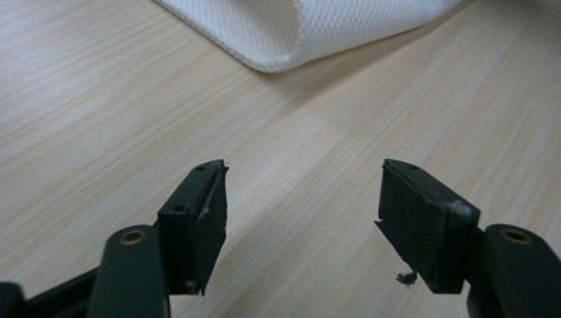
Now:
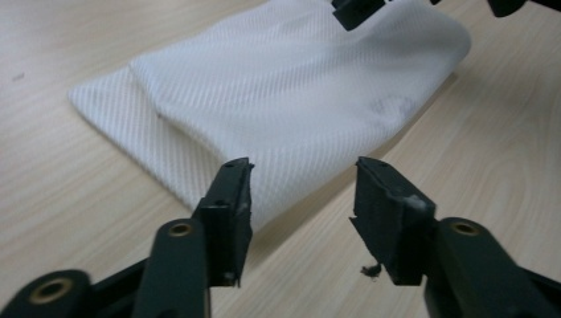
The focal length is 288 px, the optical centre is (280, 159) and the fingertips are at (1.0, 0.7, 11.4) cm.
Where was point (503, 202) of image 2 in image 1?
[543, 142]
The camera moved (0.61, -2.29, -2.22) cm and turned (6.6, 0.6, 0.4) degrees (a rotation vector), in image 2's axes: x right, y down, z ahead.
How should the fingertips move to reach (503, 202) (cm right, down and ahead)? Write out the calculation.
Same point in image 1: (543, 142)
Lens distortion: small
With the camera's turn undone = (543, 142) rotated by (-6.6, -0.6, -0.4) degrees = (537, 173)
Disparity in x = 537 - 503 = 34 px
Pixels from centre = 537 - 280 = 257 px
Depth = (focal length * move right - pixels from centre * move ahead) / disparity = (288 * 0.61 - 257 * (-2.22)) / 34 = (175.68 - (-570.54)) / 34 = 746.22 / 34 = 21.9 cm
Right of the camera ≈ 17.1 cm
Down from the camera ≈ 3.3 cm
From the fingertips = (right, down, depth) - fingertips = (17.1, 3.3, 21.9) - (1.0, 0.7, 11.4) = (16.1, 2.6, 10.5) cm
Between the fingers? no
